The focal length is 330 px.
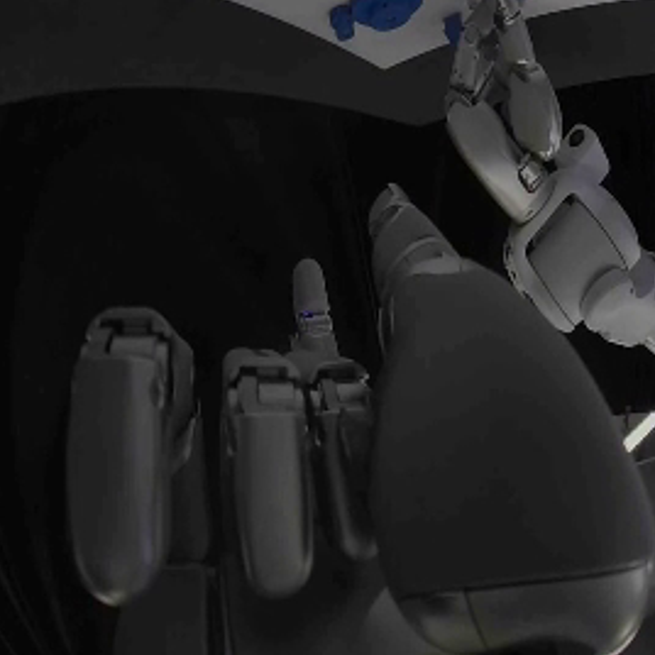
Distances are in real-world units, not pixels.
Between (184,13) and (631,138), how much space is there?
1573 mm

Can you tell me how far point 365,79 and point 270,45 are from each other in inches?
7.55

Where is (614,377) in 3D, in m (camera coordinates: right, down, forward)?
(1.190, 0.181, 1.020)

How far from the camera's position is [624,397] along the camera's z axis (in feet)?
3.37

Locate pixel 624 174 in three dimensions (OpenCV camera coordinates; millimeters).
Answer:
(1211, -519, 930)

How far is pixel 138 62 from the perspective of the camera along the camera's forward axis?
0.22 m

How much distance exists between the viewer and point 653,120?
0.80 m

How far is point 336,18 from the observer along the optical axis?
23.0 centimetres

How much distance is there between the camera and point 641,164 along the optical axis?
878mm

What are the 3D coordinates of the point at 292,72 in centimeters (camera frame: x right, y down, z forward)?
(-5.0, -24.0, 34.4)

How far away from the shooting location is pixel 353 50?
0.31m

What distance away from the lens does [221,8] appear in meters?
0.20

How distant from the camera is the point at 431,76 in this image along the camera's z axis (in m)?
0.44

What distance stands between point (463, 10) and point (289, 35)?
173 mm

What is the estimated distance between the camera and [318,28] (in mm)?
256

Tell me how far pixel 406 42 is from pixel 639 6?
28.3 cm
